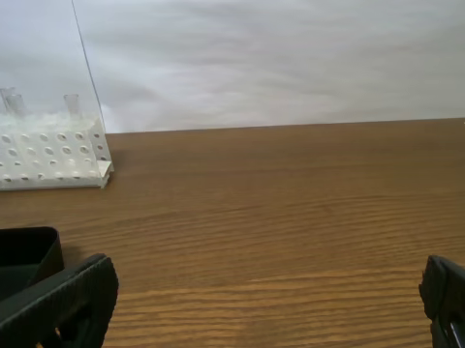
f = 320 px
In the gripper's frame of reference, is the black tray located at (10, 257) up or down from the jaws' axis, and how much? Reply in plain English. Shift 5.8 inches down.
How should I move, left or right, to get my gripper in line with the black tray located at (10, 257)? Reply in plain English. Pretty sure it's left.
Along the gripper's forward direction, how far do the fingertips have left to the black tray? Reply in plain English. Roughly 6.4 inches ahead of the tips.
